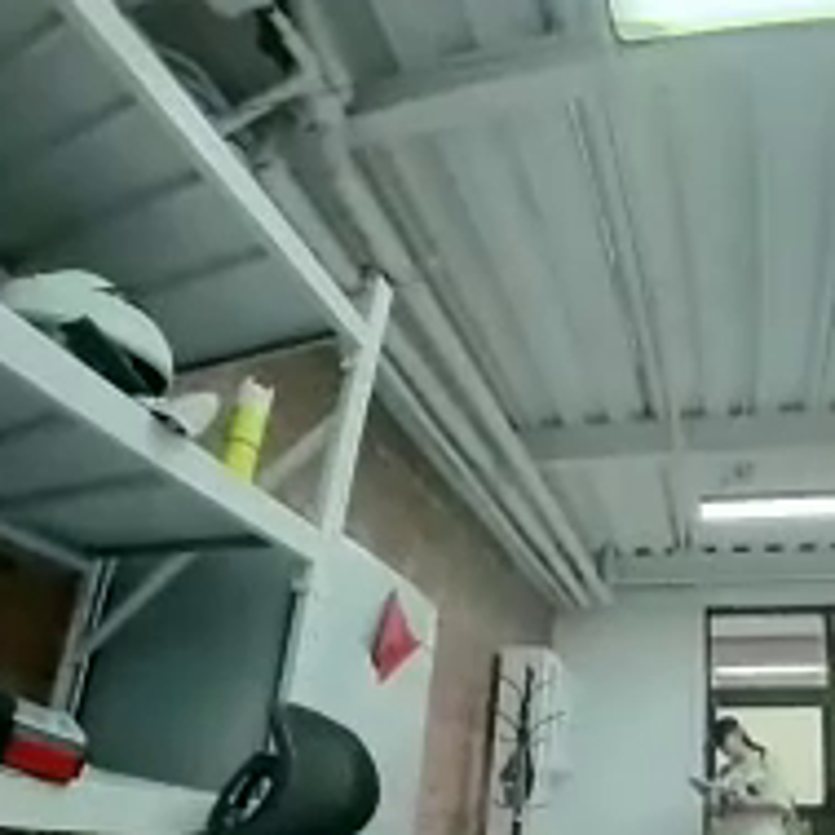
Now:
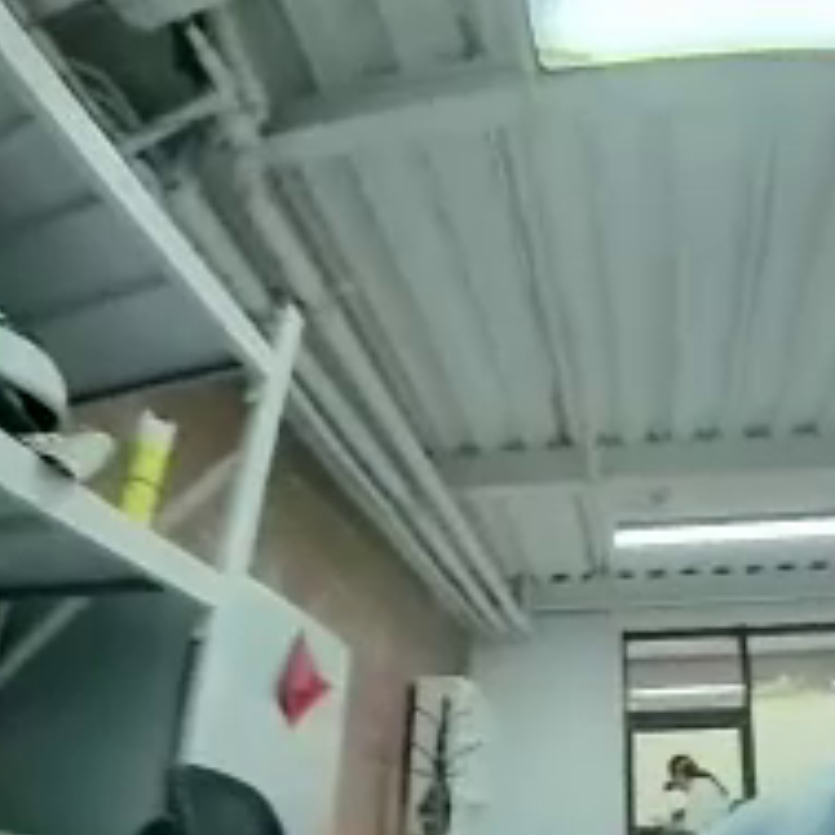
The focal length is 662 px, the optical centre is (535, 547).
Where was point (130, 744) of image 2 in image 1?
[234, 684]
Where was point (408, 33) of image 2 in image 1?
[486, 11]
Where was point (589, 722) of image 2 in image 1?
[672, 697]
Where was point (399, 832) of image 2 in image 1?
[482, 796]
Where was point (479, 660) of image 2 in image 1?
[562, 632]
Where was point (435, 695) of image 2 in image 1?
[518, 665]
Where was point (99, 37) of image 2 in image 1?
[185, 24]
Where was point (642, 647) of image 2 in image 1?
[726, 623]
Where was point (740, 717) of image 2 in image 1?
[823, 697]
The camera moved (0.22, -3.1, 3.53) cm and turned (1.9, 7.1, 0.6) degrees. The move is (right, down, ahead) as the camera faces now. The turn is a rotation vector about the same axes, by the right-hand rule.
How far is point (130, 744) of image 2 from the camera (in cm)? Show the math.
In image 1: (234, 684)
Lens distortion: too large to triangulate
Depth: about 94.2 cm
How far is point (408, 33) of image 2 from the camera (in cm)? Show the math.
In image 1: (486, 11)
Lens distortion: too large to triangulate
Depth: about 141.8 cm
